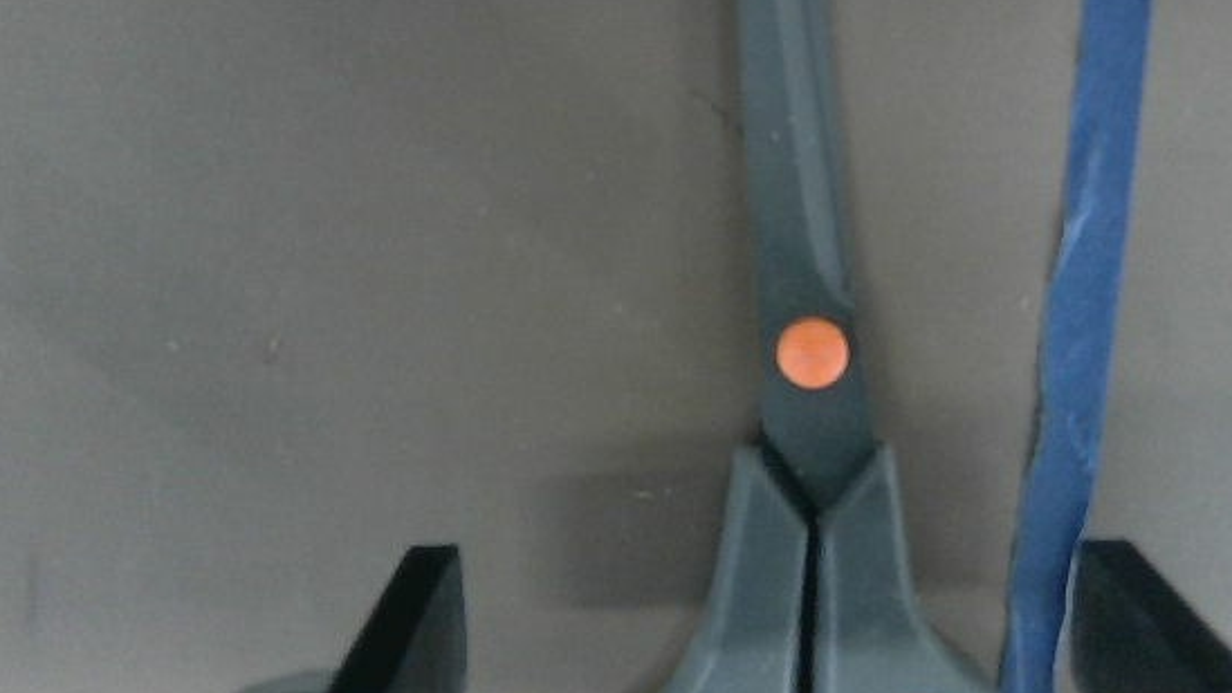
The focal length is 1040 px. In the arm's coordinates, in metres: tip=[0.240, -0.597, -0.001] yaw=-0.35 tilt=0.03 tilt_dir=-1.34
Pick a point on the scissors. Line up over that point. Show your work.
Scissors: pixel (813, 653)
Where the gripper would land: (761, 649)
Gap right in the image ≈ 0.006 m
Gap up in the image ≈ 0.003 m
Image right, in the arm's axes = (cos(yaw), sin(yaw)) = (cos(-0.35), sin(-0.35)) = (0.939, -0.343)
Image up, in the arm's axes = (-sin(yaw), cos(yaw)) = (0.343, 0.939)
Move = gap right × image right + gap up × image up = 0.006 × (0.939, -0.343) + 0.003 × (0.343, 0.939) = (0.007, 0.001) m
Target = tip + move = (0.240, -0.597) + (0.007, 0.001) = (0.247, -0.596) m
Length of the move = √(0.007² + 0.001²) = 0.007 m
Already lined up (within 0.02 m)? 0.007 < 0.02, so yes
